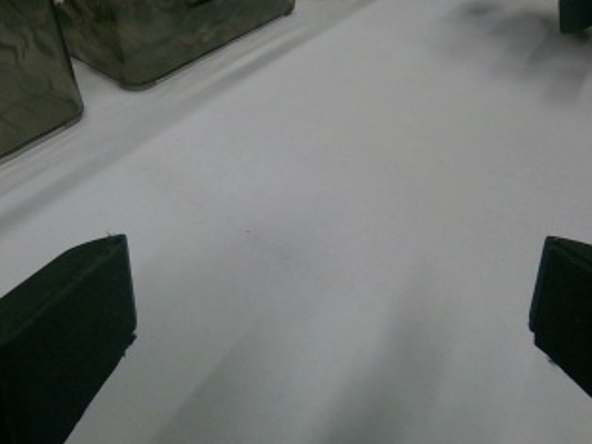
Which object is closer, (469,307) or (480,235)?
(469,307)

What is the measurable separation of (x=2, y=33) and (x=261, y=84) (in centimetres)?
12.0

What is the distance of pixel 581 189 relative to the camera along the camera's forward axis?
207mm

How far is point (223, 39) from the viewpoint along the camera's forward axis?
24.2 cm

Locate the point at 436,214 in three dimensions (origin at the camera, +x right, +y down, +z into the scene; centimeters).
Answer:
(6.2, -0.3, 18.1)

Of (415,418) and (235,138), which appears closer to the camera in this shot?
(415,418)

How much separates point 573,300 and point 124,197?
15.1cm

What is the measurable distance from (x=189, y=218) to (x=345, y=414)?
0.297 feet

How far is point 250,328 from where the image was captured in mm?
136

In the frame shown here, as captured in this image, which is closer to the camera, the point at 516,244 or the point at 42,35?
the point at 42,35

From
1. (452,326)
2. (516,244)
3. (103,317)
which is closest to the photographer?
(103,317)

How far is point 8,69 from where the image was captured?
5.93 inches

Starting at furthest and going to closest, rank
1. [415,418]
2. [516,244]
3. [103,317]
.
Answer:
[516,244] → [415,418] → [103,317]

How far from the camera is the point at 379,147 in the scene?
8.11 inches

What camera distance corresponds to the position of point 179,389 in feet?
0.396

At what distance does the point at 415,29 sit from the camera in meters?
0.303

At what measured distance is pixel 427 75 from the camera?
0.261 meters

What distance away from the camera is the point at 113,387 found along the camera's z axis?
0.118 metres

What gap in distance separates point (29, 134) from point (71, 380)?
14.5 centimetres

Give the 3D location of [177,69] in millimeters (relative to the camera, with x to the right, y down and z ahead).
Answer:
(-64, -83, 225)

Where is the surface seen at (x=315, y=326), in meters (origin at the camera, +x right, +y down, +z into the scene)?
(0.006, 0.035, 0.139)

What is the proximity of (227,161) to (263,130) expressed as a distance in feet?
0.094

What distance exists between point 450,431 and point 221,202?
0.114 metres
